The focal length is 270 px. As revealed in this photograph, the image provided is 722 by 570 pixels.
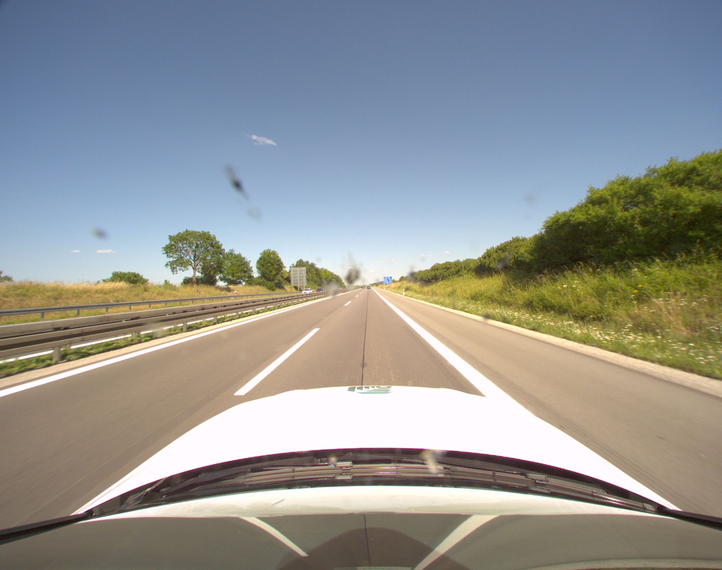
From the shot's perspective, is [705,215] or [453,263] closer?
[705,215]

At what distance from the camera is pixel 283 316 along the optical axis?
13.9 m

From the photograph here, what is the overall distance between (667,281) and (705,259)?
166 centimetres

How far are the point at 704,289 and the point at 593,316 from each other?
2.61m

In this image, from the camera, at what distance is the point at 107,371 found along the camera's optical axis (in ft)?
16.4

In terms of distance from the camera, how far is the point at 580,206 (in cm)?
1387

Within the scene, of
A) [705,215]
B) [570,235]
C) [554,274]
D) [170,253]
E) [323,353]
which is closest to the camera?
[323,353]

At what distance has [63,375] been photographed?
4854 mm

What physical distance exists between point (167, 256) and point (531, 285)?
156ft

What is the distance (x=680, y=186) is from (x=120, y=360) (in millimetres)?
16900

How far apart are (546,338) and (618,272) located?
6.39 metres

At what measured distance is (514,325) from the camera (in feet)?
34.8

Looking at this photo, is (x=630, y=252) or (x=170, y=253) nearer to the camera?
(x=630, y=252)

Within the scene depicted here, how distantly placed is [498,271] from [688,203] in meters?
15.3

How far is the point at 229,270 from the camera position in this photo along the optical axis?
57594mm

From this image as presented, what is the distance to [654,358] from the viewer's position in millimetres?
5552

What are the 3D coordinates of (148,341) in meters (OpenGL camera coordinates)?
(-6.46, -1.72, -8.01)

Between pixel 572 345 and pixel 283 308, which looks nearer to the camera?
pixel 572 345

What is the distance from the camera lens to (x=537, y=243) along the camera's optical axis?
48.5 feet

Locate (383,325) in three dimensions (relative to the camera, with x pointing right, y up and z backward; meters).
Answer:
(0.68, -1.59, -10.32)

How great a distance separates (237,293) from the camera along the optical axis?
47.8 metres

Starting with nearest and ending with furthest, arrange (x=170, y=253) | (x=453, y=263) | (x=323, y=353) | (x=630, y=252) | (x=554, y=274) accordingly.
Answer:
(x=323, y=353) → (x=630, y=252) → (x=554, y=274) → (x=453, y=263) → (x=170, y=253)

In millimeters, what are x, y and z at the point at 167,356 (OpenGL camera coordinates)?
(-4471, -1626, -6077)
